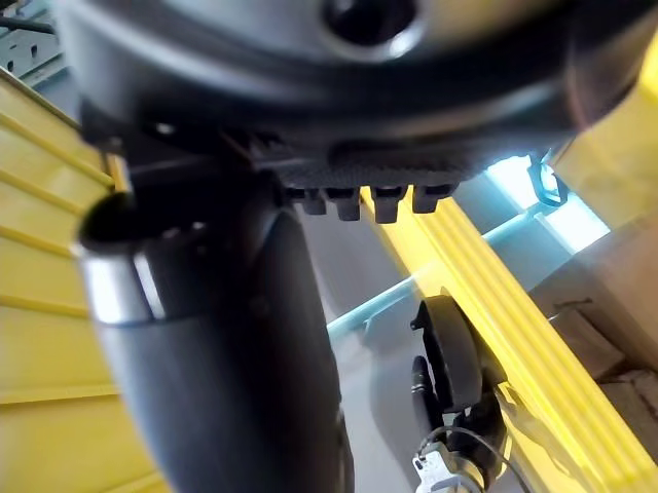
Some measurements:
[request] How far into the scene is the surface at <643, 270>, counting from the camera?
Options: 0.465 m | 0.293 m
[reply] 0.465 m
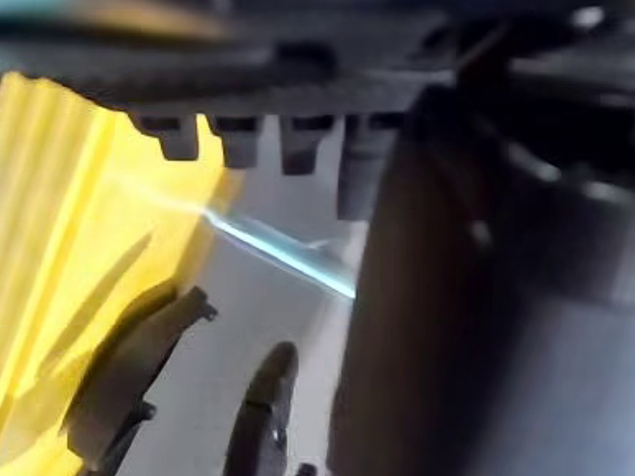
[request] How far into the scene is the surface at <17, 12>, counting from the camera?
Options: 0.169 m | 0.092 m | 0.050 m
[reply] 0.050 m
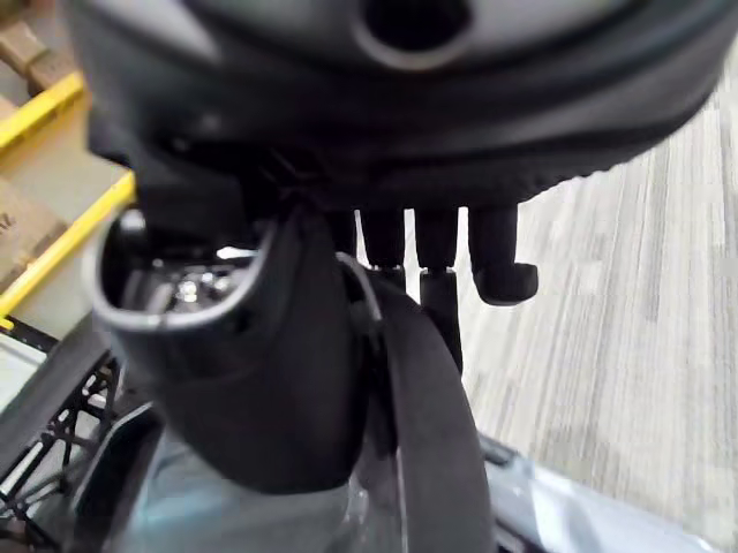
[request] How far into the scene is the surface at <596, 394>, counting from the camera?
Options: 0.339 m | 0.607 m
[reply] 0.607 m
